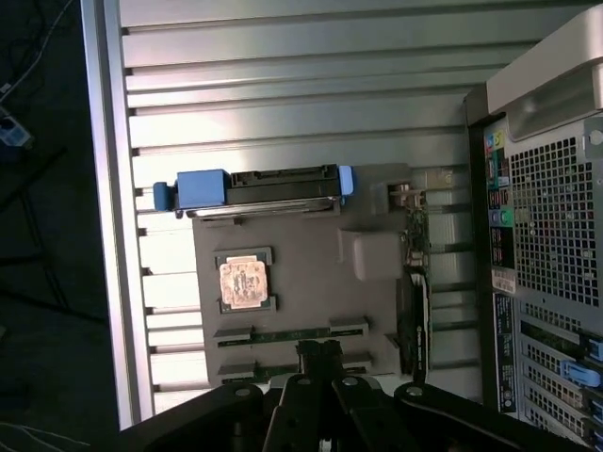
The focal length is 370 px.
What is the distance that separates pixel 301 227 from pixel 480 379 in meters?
0.239

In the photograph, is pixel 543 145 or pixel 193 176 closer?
pixel 193 176

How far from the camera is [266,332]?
0.364 m

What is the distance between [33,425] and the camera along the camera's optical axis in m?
1.212

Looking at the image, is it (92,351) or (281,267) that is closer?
(281,267)

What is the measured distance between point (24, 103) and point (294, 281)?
4.190 ft

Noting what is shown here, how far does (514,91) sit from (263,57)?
0.228 m

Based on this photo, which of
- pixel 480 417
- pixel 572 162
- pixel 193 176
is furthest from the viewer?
pixel 572 162

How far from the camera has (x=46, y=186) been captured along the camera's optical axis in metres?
1.161

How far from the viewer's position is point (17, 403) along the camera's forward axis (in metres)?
1.205

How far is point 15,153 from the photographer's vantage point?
1154mm

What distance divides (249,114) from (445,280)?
0.258 meters

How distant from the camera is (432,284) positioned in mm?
375

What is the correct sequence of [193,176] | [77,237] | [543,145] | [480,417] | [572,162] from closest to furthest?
1. [480,417]
2. [193,176]
3. [572,162]
4. [543,145]
5. [77,237]

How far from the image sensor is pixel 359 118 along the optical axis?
1.211ft

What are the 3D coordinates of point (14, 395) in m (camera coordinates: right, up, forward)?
(-0.935, -0.538, 1.201)

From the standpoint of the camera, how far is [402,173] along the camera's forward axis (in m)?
0.365

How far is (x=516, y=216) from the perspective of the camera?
0.311 meters

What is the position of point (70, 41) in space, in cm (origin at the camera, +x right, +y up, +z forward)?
(-73.6, 60.5, 117.3)

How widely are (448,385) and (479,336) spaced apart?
0.059 m

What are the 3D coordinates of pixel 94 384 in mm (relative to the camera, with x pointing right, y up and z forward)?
(-667, -500, 1190)

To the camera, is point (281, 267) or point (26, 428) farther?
point (26, 428)

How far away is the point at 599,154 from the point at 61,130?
135.6cm
